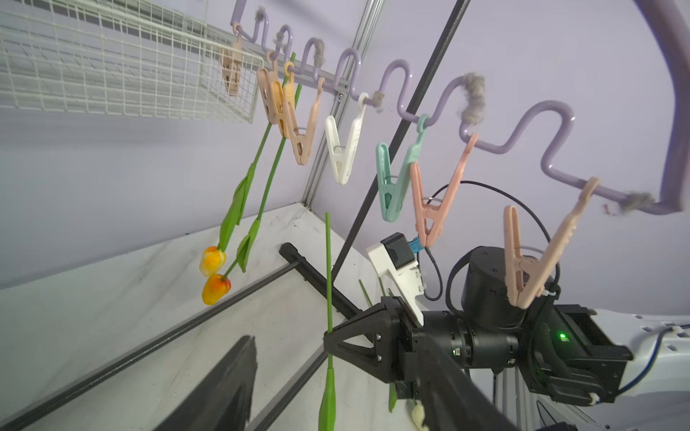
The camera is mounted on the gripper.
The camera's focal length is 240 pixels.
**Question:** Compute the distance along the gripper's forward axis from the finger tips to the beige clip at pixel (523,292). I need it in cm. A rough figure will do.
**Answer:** About 7cm along the axis.

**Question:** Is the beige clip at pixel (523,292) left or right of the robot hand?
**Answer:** The beige clip at pixel (523,292)? right.

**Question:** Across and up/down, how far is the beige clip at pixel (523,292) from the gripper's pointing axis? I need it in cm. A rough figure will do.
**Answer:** Go 13cm right and 4cm down.

